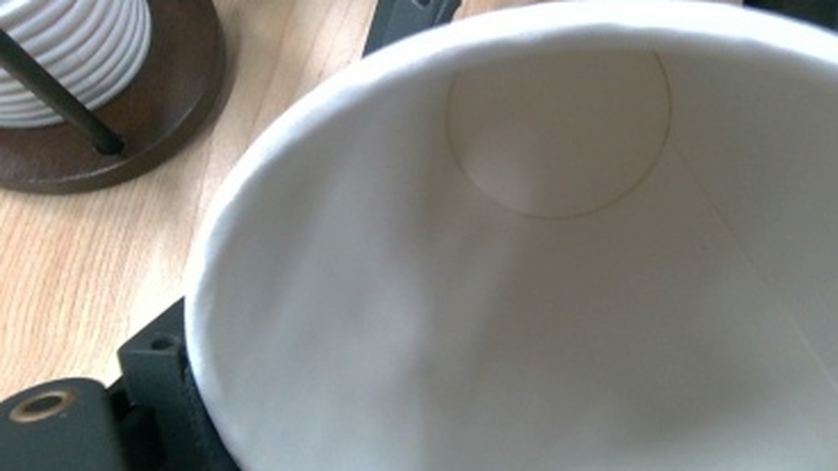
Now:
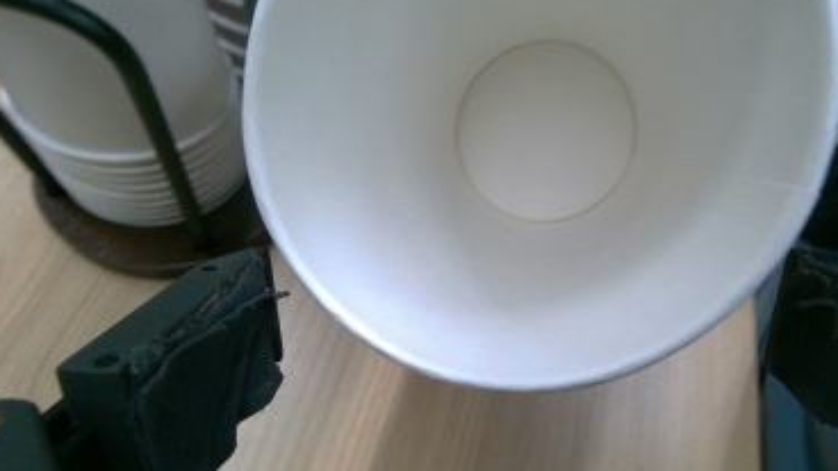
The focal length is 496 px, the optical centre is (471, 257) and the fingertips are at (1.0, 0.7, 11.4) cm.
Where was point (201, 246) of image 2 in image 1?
[106, 150]
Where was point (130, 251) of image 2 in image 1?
[16, 163]
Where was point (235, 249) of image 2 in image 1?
[152, 147]
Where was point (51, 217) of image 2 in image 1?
out of view
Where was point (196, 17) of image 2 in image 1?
out of view
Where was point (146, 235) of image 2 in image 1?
[32, 140]
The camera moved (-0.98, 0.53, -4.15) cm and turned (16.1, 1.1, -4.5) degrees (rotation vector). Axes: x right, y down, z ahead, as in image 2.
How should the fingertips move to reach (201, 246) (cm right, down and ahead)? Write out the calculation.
Same point in image 1: (106, 150)
Lens distortion: small
With the camera's turn undone = (106, 150) rotated by (-16.1, -1.1, 4.5) degrees = (106, 262)
Disparity in x = 106 - 201 = -95 px
Pixels from centre = 106 - 471 = -365 px
Depth = (focal length * move right - pixels from centre * move ahead) / disparity = (496 * (-0.98) - (-365) * (-4.15)) / (-95) = (-486.08 - 1514.75) / (-95) = -2000.83 / (-95) = 21.1 cm
Right of the camera = (x - centre x) * depth / focal length = (201 - 471) * 21.1 / 496 = -11.5 cm
Down from the camera = (y - centre y) * depth / focal length = (246 - 257) * 21.1 / 496 = -0.5 cm
Offset = (right, down, depth) - fingertips = (-11.5, -0.5, 21.1) - (1.0, 0.7, 11.4) = (-12.5, -1.2, 9.7) cm
Would the fingertips close on that exact spot? no
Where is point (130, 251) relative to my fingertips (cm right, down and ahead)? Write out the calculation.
Same point in image 1: (16, 163)
Lens distortion: small
With the camera's turn undone = (16, 163) rotated by (-16.1, -1.1, 4.5) degrees = (12, 267)
Disparity in x = 12 - 130 = -118 px
Pixels from centre = 12 - 471 = -459 px
Depth = (focal length * move right - pixels from centre * move ahead) / disparity = (496 * (-0.98) - (-459) * (-4.15)) / (-118) = (-486.08 - 1904.85) / (-118) = -2390.93 / (-118) = 20.3 cm
Right of the camera ≈ -14.1 cm
Down from the camera ≈ -0.2 cm
Offset = (right, down, depth) - fingertips = (-14.1, -0.2, 20.3) - (1.0, 0.7, 11.4) = (-15.1, -0.9, 8.9) cm
Would the fingertips close on that exact spot? no
